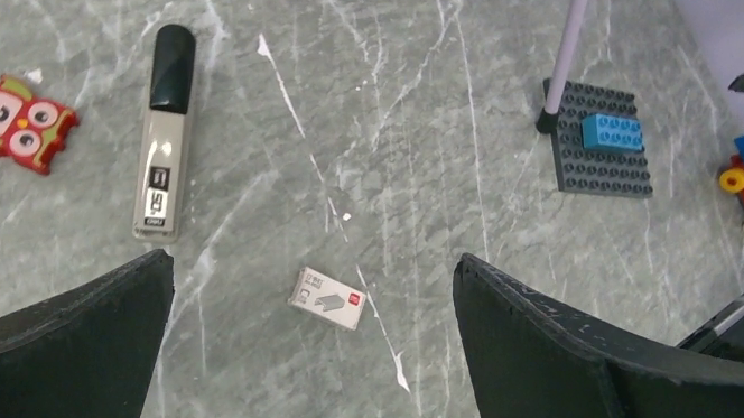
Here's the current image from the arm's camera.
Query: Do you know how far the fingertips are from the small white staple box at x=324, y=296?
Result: 22.7cm
